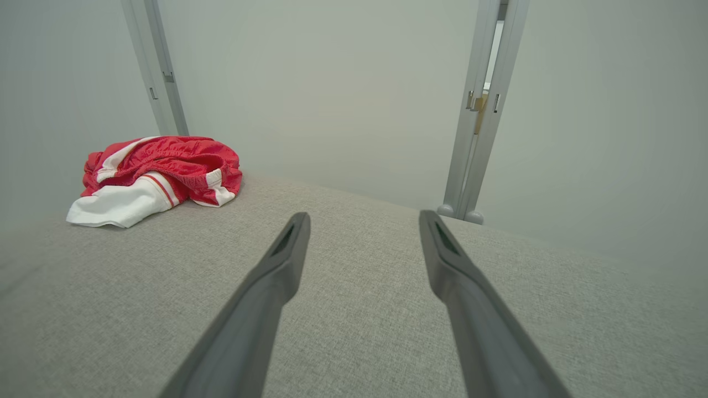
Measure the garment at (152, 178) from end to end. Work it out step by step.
True size ≈ 22.7 cm
Endpoints: (81, 194), (238, 159)
Apparent size = sqrt((238 - 81)^2 + (194 - 159)^2) = 161 px
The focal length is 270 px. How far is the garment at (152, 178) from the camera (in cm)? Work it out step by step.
Depth = focal length * true size / apparent size = 270 * 22.7 / 161 = 38.1 cm
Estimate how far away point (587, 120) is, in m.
0.477
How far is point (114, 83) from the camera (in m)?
0.765
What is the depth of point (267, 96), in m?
0.791
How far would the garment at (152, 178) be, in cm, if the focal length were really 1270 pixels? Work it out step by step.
Depth = focal length * true size / apparent size = 1270 * 22.7 / 161 = 179.1 cm
